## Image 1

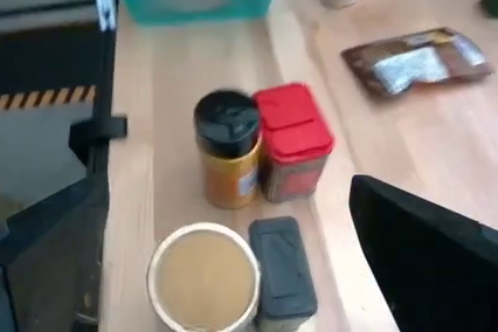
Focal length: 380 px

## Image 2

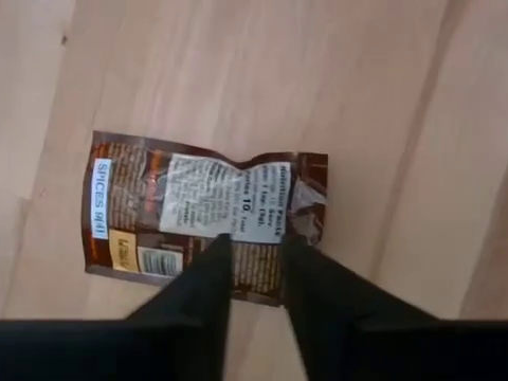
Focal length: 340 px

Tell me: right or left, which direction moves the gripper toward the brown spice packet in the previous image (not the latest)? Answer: right
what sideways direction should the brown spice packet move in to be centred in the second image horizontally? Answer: right
